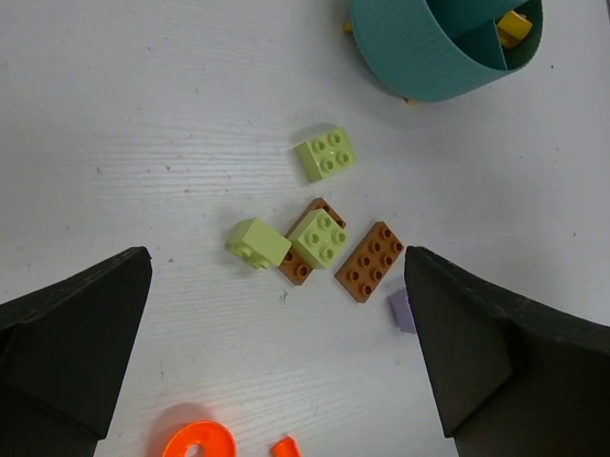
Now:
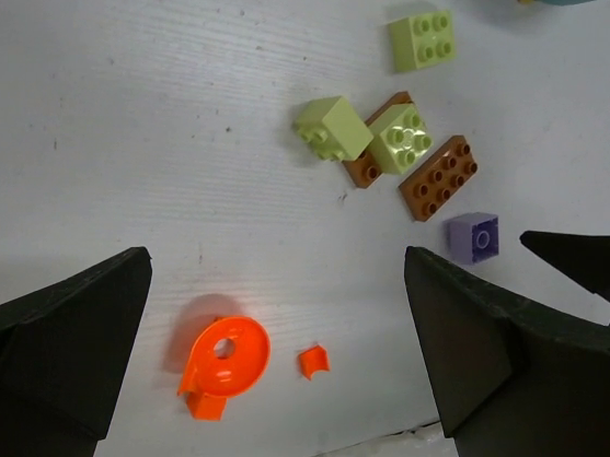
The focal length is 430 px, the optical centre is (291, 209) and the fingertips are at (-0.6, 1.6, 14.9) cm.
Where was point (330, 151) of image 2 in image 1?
[257, 262]
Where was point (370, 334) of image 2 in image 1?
[337, 417]
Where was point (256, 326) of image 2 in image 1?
[221, 428]
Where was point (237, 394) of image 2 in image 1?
out of view
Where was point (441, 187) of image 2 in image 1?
[373, 269]
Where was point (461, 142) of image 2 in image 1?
[382, 227]
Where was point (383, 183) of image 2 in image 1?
[318, 276]
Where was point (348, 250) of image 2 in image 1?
[299, 342]
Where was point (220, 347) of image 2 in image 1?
[192, 454]
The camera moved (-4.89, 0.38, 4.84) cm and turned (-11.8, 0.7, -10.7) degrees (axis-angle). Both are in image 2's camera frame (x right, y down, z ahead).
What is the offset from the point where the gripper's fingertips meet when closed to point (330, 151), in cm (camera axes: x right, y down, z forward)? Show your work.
Same point in image 1: (257, 262)
Lens distortion: small
Corrected for the turn = (257, 262) rotated by (11.8, -0.7, 10.7) degrees = (251, 166)
Disparity in x = 251 - 330 = -79 px
Pixels from centre = 251 - 291 = -40 px
Depth = (focal length * move right - pixels from centre * move ahead) / disparity = (430 * (-4.89) - (-40) * 4.84) / (-79) = (-2102.7 - (-193.6)) / (-79) = -1909.1 / (-79) = 24.2 cm
Right of the camera = (x - centre x) * depth / focal length = (330 - 291) * 24.2 / 430 = 2.2 cm
Down from the camera = (y - centre y) * depth / focal length = (151 - 209) * 24.2 / 430 = -3.3 cm
From the fingertips = (right, down, depth) - fingertips = (2.2, -3.3, 24.2) - (-0.6, 1.6, 14.9) = (2.8, -4.9, 9.3) cm
Is that point where the fingertips would close? no
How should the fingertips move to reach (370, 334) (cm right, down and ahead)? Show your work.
Same point in image 1: (337, 417)
Lens distortion: small
Corrected for the turn = (337, 417) rotated by (11.8, -0.7, 10.7) degrees = (300, 321)
Disparity in x = 300 - 370 = -70 px
Pixels from centre = 300 - 291 = 9 px
Depth = (focal length * move right - pixels from centre * move ahead) / disparity = (430 * (-4.89) - 9 * 4.84) / (-70) = (-2102.7 - 43.56) / (-70) = -2146.26 / (-70) = 30.7 cm
Right of the camera = (x - centre x) * depth / focal length = (370 - 291) * 30.7 / 430 = 5.6 cm
Down from the camera = (y - centre y) * depth / focal length = (334 - 209) * 30.7 / 430 = 8.9 cm
From the fingertips = (right, down, depth) - fingertips = (5.6, 8.9, 30.7) - (-0.6, 1.6, 14.9) = (6.2, 7.3, 15.8) cm
Is that point where the fingertips would close? no
